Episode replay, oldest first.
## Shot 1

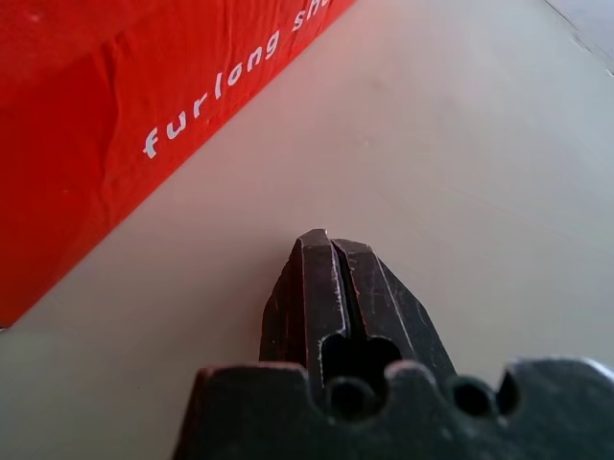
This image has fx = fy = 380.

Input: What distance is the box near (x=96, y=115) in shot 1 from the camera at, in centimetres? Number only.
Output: 6.8
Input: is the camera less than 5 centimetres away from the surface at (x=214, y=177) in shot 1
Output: No
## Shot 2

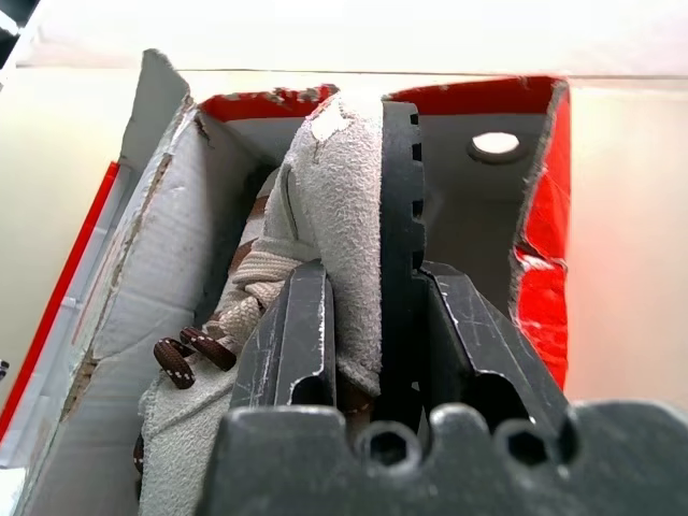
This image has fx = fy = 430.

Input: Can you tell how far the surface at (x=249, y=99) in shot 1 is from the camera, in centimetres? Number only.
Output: 12.5
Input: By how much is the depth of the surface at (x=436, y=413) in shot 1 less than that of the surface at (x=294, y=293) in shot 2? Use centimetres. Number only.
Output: 2.5
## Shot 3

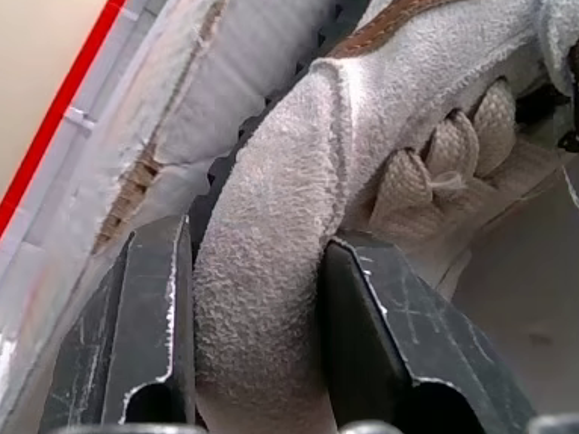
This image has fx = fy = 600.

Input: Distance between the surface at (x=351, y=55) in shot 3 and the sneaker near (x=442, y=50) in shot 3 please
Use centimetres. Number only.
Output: 1.4
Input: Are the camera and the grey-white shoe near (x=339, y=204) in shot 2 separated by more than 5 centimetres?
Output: Yes
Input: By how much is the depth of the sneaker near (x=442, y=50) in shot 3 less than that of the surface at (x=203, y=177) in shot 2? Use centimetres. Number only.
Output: 7.6
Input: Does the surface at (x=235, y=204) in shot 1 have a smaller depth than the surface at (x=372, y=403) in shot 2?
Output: No
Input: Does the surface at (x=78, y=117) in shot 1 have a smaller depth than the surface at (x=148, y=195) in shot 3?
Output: Yes
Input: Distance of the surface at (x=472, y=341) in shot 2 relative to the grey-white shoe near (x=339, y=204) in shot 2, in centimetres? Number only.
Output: 3.8
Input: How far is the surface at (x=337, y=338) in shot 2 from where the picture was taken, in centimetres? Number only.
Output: 8.0
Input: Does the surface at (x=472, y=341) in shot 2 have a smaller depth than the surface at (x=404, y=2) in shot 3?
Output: Yes
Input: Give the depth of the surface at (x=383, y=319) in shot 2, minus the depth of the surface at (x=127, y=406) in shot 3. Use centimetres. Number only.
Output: 2.1
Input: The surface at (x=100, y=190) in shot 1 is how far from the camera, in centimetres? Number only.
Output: 8.2
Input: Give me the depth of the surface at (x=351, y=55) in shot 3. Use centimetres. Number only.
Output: 9.7
